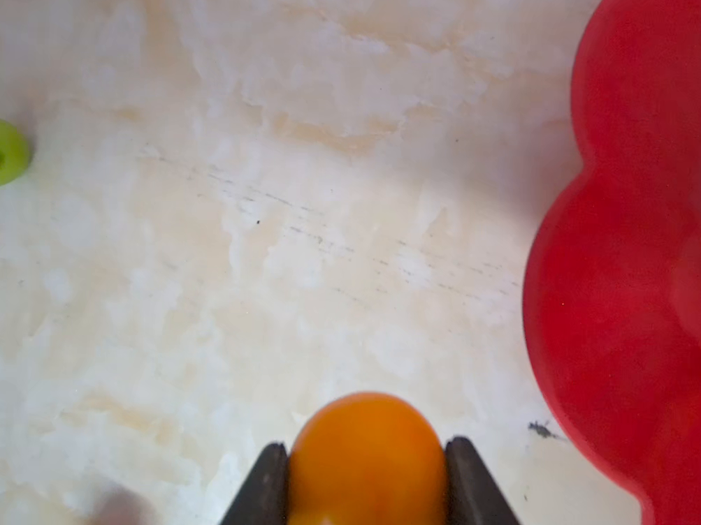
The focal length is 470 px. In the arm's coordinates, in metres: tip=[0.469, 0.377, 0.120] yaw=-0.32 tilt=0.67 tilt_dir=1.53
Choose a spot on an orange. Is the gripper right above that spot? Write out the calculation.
Orange: at (369, 509)
Where the gripper would land: (363, 465)
Error right in the picture ≈ 0.005 m
Error up in the picture ≈ -0.002 m
Picture right, in the arm's axes = (cos(yaw), sin(yaw)) = (cos(-0.32), sin(-0.32)) = (0.949, -0.315)
Picture up, in the arm's axes = (-sin(yaw), cos(yaw)) = (0.315, 0.949)
Move = error right × picture right + error up × picture up = 0.005 × (0.949, -0.315) + (-0.002) × (0.315, 0.949) = (0.004, -0.003) m
Target = tip + move = (0.469, 0.377) + (0.004, -0.003) = (0.473, 0.374) m
Length of the move = √(0.004² + (-0.003)²) = 0.005 m
Lined up (within 0.02 m)? 0.005 < 0.02, so yes
